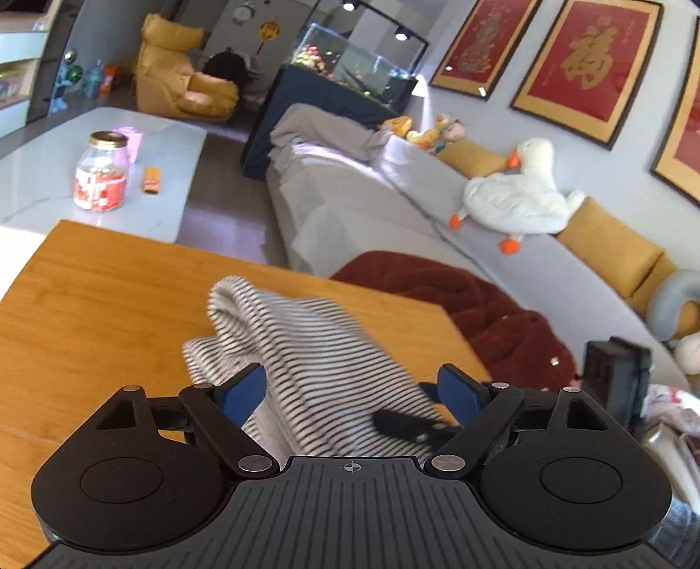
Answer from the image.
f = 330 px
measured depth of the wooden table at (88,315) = 208 millimeters.
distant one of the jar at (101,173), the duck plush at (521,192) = The duck plush.
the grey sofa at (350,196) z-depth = 1201 millimeters.
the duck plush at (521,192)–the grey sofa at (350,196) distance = 686 millimeters.
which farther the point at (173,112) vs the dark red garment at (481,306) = The point at (173,112).
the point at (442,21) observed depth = 2031 millimeters.
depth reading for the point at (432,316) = 502 millimeters.
